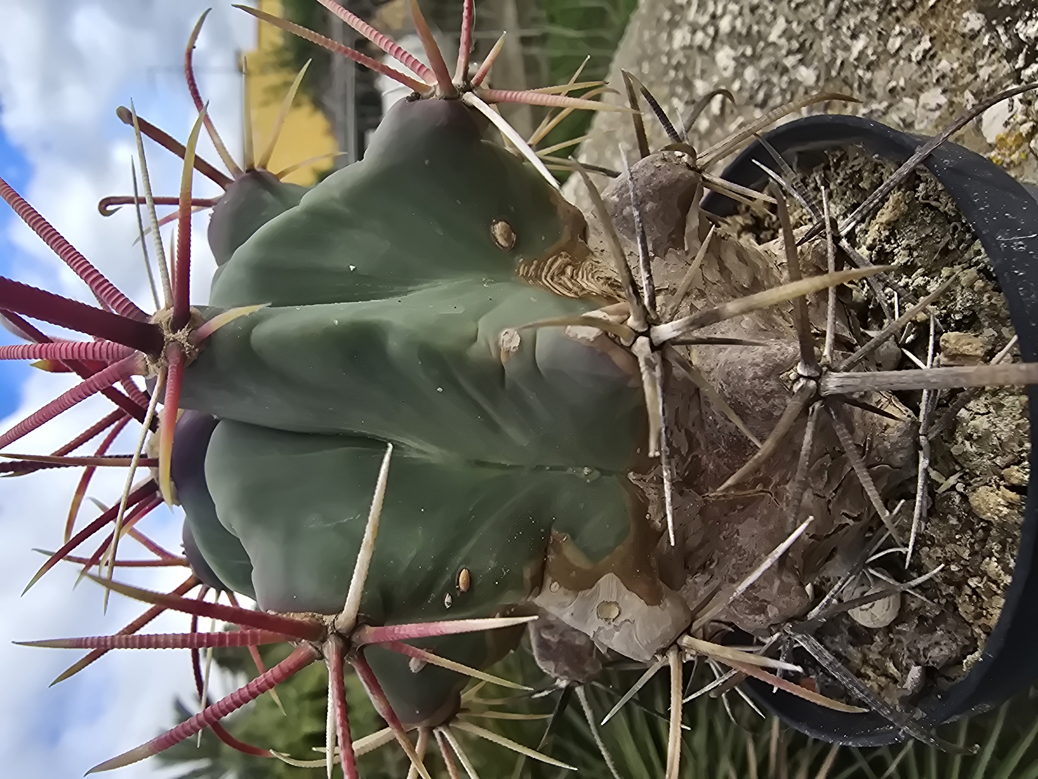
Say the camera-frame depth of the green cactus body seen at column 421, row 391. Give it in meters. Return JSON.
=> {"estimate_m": 0.185}
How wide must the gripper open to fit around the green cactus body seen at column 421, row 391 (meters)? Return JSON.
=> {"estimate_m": 0.095}
